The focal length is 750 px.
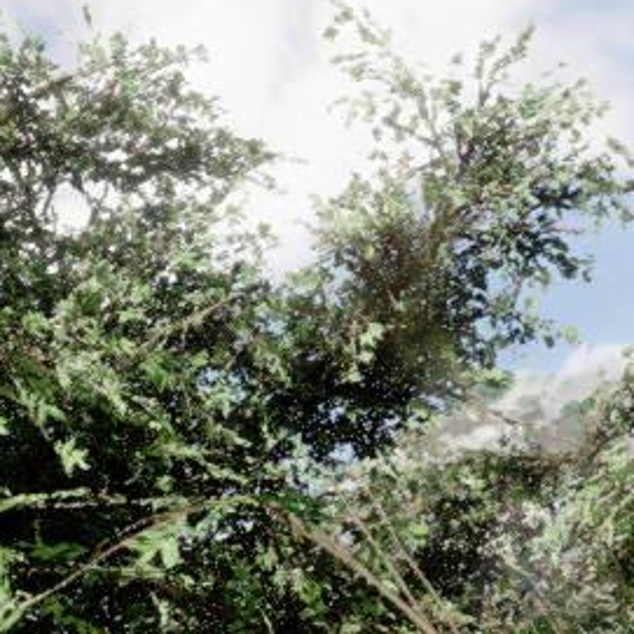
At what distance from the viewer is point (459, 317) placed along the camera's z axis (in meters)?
4.59

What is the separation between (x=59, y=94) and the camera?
229 inches

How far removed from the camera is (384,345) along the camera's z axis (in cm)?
458

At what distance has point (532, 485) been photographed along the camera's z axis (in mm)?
7128

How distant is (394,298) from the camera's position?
440 centimetres

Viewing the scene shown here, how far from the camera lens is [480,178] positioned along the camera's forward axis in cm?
478

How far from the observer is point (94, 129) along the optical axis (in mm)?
5491
